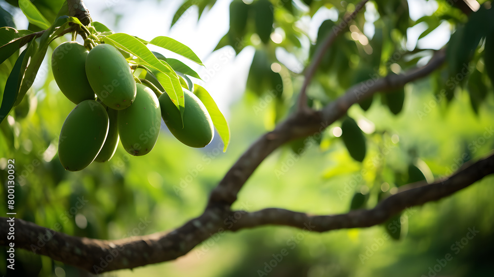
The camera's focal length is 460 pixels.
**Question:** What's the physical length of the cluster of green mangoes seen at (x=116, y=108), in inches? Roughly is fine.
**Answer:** 10

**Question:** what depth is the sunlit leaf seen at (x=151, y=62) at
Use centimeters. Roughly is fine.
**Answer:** 66

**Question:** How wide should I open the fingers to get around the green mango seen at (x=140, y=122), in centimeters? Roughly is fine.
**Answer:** 6

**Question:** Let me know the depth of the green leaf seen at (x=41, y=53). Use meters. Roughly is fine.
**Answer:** 0.63

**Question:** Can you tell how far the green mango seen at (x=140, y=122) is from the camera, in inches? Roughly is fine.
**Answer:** 26

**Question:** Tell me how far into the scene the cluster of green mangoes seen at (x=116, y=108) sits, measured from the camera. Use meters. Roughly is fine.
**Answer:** 0.65

